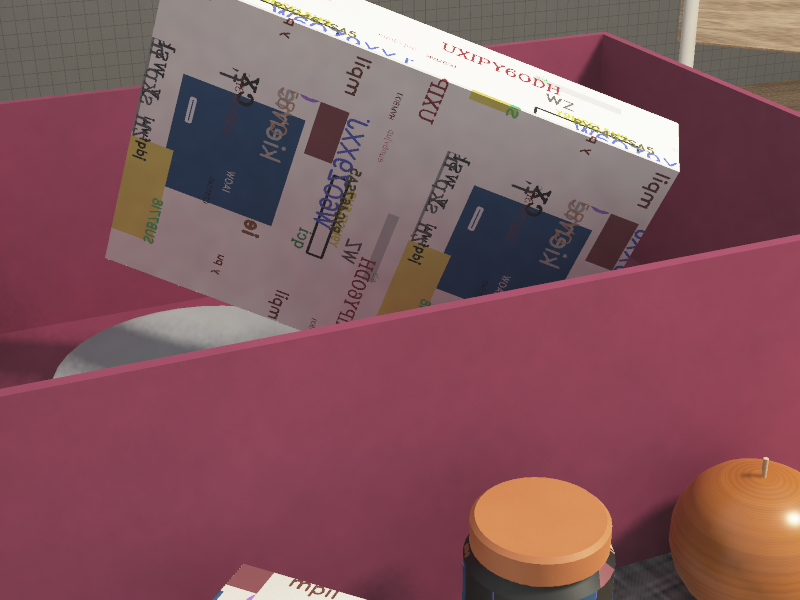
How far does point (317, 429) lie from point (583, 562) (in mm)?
124

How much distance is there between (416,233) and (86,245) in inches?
11.55

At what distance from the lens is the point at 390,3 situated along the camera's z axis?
12.240ft

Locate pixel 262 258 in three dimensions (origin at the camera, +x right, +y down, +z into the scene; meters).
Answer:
(-0.082, -0.025, 0.705)

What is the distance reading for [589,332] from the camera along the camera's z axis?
0.545m

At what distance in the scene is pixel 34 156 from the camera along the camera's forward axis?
31.93 inches

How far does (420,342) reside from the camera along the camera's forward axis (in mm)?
512

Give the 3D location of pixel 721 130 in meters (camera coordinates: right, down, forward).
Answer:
(0.222, -0.117, 0.821)

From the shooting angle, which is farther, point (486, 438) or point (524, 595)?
point (486, 438)

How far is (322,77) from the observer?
2.046 feet

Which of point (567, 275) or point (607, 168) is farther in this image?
point (567, 275)

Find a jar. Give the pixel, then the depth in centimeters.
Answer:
(538, 543), 47.9 centimeters

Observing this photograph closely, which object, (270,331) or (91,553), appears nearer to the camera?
(91,553)

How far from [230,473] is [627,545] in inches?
8.90

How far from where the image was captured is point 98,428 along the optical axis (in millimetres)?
469

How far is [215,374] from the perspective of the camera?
479mm

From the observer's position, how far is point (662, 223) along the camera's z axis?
0.911 m

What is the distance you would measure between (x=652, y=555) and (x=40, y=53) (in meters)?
3.155
